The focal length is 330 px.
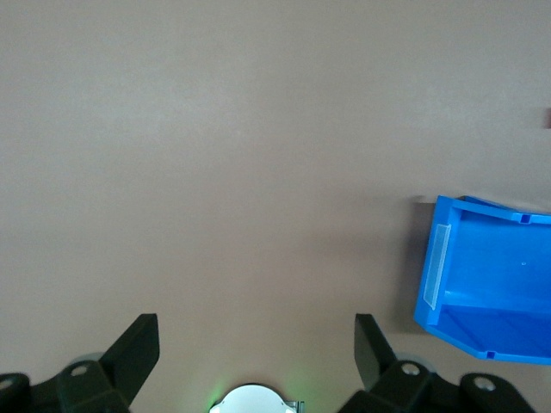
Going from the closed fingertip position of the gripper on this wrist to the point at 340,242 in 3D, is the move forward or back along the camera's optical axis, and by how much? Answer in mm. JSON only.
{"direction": "forward", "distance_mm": 480}

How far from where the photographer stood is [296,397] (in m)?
0.72

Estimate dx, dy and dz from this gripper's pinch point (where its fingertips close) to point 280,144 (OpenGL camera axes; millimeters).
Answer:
(14, 182, -449)

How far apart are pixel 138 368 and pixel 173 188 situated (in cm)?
53.5

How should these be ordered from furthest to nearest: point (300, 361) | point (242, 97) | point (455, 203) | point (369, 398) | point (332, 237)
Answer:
point (300, 361), point (332, 237), point (242, 97), point (455, 203), point (369, 398)

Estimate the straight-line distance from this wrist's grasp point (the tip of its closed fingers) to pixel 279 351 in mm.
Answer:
580

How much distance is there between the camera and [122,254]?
661 millimetres

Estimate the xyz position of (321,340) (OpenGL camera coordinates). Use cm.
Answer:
(9.0, -26.9, -68.8)

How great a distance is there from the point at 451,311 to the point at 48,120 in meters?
0.85

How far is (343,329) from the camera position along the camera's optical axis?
0.68 metres

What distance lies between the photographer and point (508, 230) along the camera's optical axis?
63.0 cm

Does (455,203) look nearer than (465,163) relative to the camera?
Yes

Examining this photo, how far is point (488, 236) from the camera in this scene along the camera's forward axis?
0.63 meters

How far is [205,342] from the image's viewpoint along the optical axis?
0.69 metres

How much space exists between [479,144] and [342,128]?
0.821 feet

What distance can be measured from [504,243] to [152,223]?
679 millimetres

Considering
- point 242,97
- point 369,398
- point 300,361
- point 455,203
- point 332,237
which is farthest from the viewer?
point 300,361

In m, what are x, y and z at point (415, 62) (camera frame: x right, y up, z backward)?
(0.239, 0.257, -0.576)

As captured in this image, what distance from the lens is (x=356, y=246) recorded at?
646 mm

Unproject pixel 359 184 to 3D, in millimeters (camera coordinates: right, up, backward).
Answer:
(151, 48, -621)

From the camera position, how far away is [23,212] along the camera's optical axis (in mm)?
648

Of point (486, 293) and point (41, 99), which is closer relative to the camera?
point (41, 99)

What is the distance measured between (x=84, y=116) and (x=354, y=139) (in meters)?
0.50

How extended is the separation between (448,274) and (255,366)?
0.43 metres

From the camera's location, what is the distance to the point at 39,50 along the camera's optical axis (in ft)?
1.93

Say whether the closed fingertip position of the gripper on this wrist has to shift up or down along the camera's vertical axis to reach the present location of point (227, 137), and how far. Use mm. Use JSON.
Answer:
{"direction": "up", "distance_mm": 197}

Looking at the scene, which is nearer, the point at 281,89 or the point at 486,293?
the point at 281,89
